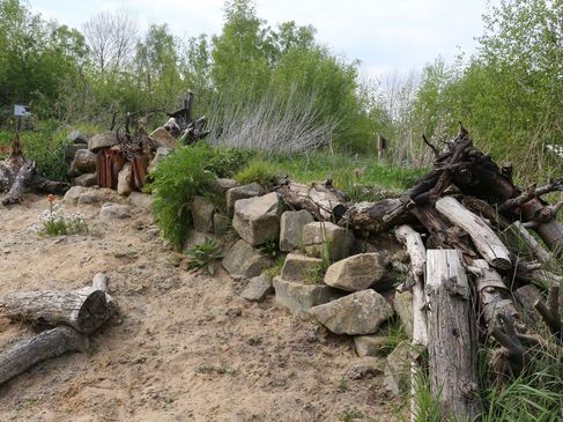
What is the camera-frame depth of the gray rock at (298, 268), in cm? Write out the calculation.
Opposite edges: (282, 266), (320, 273)
Physical span parallel to the image plane ≈ 29.7 cm
Span in the image = sqrt((320 - 282)^2 + (273 - 266)^2) = 39 px
Focal length ≈ 530 px
Distance = focal length * physical span / span in the image = 530 * 29.7 / 39 = 403.6 cm
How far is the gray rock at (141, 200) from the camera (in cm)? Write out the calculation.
Opposite edges: (127, 198), (152, 203)
Physical span parallel to the image plane ≈ 30.7 cm
Span in the image = sqrt((152 - 127)^2 + (203 - 198)^2) = 25 px
Distance = focal length * physical span / span in the image = 530 * 30.7 / 25 = 650.8 cm
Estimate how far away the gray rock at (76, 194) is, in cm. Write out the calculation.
Opposite edges: (81, 186), (66, 203)
Physical span parallel to the image plane ≈ 30.4 cm
Span in the image = sqrt((81 - 66)^2 + (203 - 186)^2) = 23 px
Distance = focal length * physical span / span in the image = 530 * 30.4 / 23 = 700.5 cm
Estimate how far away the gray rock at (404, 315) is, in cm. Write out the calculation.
Opposite edges: (407, 291), (410, 339)
Physical span parallel to the image plane ≈ 30.4 cm
Span in the image = sqrt((410 - 407)^2 + (339 - 291)^2) = 48 px
Distance = focal length * physical span / span in the image = 530 * 30.4 / 48 = 335.7 cm
